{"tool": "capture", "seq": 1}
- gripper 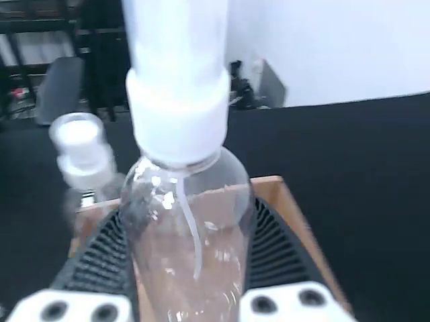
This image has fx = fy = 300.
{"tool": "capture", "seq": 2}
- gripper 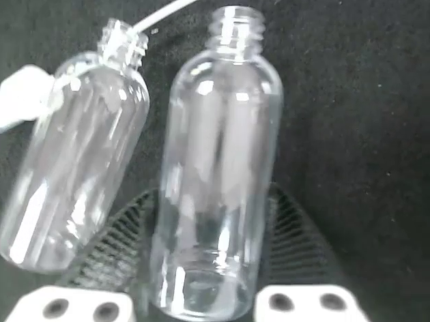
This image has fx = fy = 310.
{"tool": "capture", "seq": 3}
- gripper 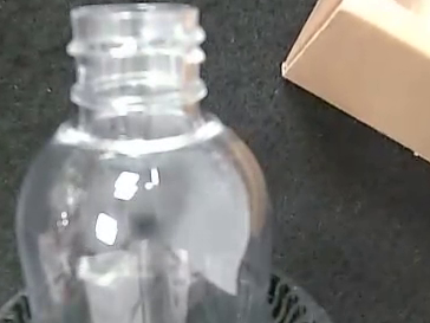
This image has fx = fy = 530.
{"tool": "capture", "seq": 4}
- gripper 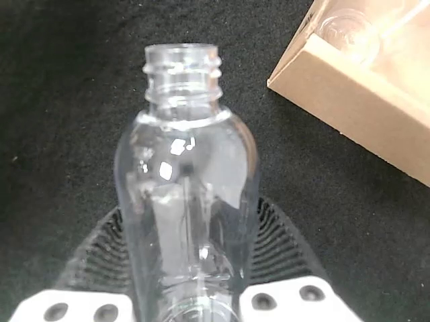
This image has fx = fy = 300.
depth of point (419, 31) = 18.8 cm
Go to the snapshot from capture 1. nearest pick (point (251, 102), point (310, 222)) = point (310, 222)
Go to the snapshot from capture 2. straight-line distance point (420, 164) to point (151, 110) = 11.9 cm
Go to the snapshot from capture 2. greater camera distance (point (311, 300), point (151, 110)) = point (151, 110)
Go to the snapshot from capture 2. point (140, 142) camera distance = 15.6 cm
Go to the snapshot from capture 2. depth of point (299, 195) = 13.5 cm
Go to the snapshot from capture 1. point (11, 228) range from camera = 27.2 cm
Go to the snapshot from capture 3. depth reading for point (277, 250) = 17.3 cm
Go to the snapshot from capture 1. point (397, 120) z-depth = 38.4 cm
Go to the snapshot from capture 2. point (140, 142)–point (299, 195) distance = 8.1 cm
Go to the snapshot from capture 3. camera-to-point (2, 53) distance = 16.7 cm
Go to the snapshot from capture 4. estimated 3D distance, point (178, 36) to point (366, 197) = 14.3 cm
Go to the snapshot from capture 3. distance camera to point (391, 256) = 17.6 cm
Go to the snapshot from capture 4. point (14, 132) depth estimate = 15.9 cm
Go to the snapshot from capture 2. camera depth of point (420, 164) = 12.4 cm
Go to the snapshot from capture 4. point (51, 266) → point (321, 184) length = 15.2 cm
